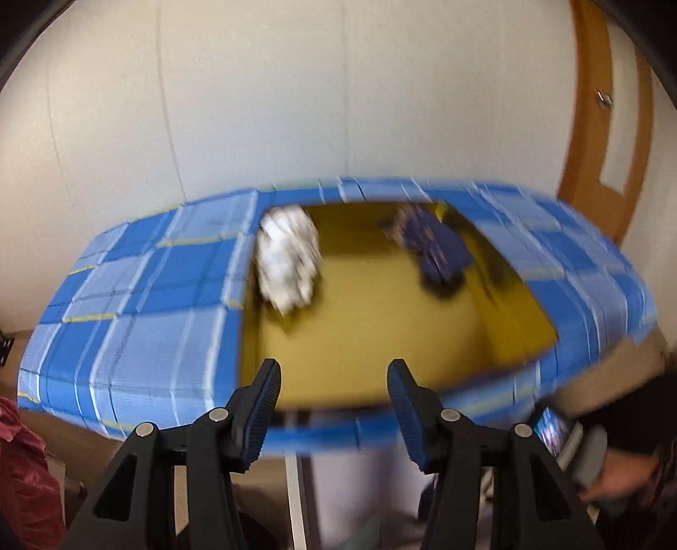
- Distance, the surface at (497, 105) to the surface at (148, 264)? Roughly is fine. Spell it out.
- Eighty-one centimetres.
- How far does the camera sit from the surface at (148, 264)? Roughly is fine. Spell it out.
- Thirty-six centimetres.
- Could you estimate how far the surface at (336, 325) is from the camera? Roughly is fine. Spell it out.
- Twenty-seven centimetres.
